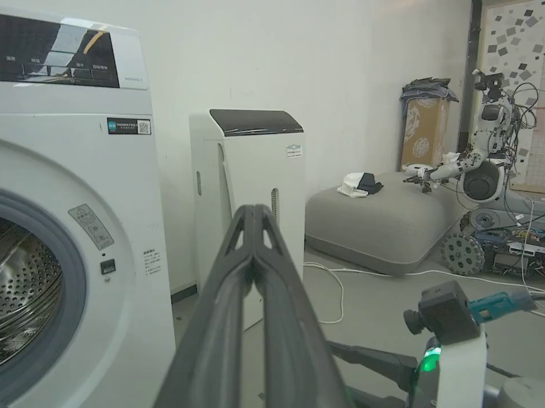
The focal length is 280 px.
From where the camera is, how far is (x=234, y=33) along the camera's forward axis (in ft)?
3.444

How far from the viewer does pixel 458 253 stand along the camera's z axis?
1.352 m

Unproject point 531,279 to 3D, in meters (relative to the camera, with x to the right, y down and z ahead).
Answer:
(1.134, 0.331, 1.233)

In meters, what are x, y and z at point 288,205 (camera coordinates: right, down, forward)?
(0.051, 0.005, 0.968)

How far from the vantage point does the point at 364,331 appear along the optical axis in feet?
3.314

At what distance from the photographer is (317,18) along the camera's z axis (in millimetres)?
1326

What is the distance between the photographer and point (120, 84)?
40.1cm

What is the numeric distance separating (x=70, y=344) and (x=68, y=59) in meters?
0.433

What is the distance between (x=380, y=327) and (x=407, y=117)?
166.2cm

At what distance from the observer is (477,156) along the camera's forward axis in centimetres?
127.0

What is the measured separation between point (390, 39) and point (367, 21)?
0.288 meters

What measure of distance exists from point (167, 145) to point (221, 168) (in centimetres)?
29.5

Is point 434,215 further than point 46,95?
Yes

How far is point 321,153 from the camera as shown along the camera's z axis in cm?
156.7

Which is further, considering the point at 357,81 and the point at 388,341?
the point at 357,81

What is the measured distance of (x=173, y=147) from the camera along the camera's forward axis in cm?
98.2

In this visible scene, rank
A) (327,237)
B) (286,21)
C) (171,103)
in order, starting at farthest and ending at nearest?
(327,237), (286,21), (171,103)

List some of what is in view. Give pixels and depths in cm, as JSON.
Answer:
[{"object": "grey cushion", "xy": [380, 221], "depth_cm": 127.4}, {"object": "machine", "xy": [125, 170], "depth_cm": 41.9}]
